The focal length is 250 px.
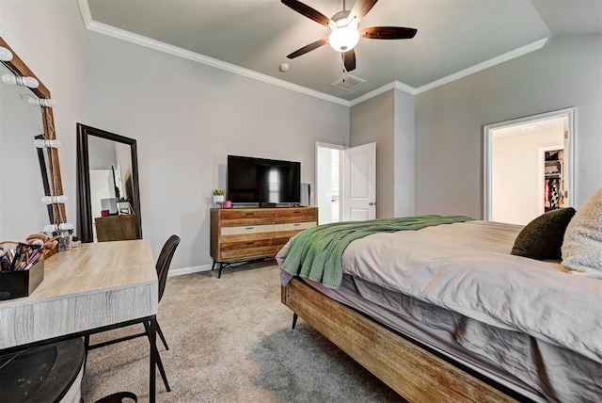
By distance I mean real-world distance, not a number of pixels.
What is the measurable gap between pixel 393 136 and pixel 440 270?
372 cm

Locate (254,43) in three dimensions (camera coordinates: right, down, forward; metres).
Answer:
(-0.60, -2.02, 3.19)

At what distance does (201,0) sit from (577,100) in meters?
4.27

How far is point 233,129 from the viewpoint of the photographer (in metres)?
3.80

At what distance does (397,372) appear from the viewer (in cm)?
114

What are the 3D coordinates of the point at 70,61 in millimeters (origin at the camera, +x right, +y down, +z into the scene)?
(-2081, -1259, 2248)

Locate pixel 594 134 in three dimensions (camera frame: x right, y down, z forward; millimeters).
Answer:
(3247, -743, 2756)

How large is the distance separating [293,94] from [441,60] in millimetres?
2316

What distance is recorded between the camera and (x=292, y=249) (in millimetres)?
1846

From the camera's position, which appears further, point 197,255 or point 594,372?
point 197,255

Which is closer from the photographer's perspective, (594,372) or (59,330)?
(594,372)

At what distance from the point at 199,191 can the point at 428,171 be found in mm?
3761

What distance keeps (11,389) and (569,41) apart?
506cm

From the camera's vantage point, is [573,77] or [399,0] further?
[573,77]

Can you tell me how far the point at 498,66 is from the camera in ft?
11.5

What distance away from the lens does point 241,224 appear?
3359mm

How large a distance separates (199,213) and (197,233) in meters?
0.28

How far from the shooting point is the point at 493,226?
6.88ft

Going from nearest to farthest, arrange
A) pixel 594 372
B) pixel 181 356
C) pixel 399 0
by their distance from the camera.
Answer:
1. pixel 594 372
2. pixel 181 356
3. pixel 399 0

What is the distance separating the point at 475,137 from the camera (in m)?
3.76

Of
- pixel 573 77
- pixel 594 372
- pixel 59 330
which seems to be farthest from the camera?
pixel 573 77

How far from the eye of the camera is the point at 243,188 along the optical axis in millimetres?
3756

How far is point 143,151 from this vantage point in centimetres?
315
